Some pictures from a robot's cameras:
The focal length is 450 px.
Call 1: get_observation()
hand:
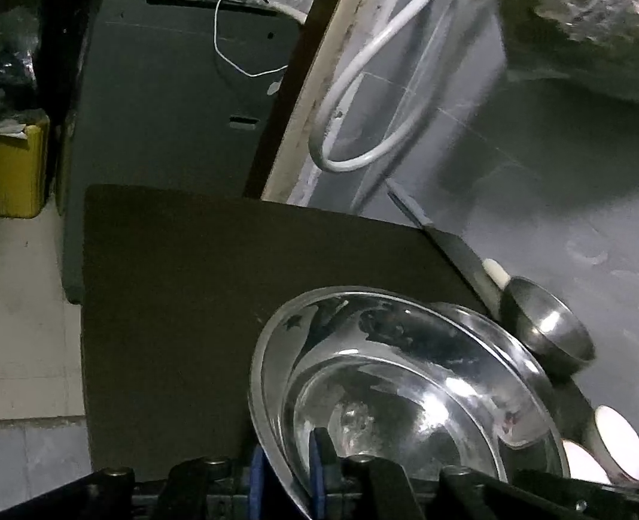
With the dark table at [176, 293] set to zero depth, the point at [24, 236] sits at 101.0 centimetres.
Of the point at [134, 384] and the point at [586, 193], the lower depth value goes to the point at [134, 384].
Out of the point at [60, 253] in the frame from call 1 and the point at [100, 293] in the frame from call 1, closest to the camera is the point at [100, 293] in the frame from call 1.
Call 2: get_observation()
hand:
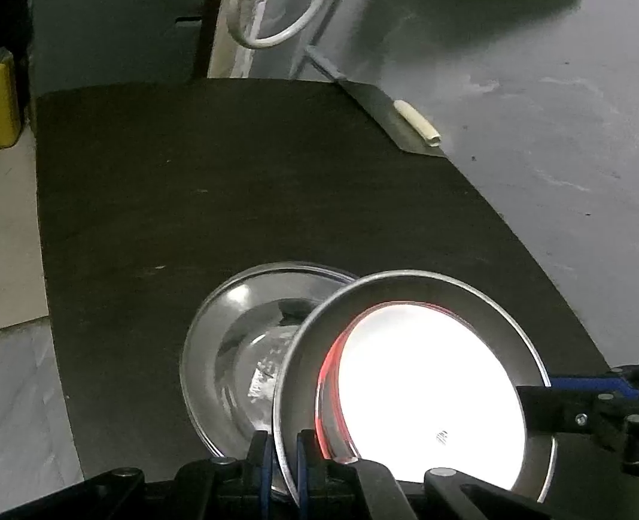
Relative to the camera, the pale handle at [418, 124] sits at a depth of 58.4 centimetres.
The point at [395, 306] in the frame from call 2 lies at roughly 16.9 centimetres from the camera.
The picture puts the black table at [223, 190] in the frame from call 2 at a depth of 38.6 centimetres.
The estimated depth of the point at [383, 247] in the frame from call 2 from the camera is 39.9 centimetres.
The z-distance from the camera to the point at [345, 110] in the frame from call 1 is 72.8 centimetres.
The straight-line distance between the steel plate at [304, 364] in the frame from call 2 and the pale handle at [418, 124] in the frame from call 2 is 50.6 centimetres.
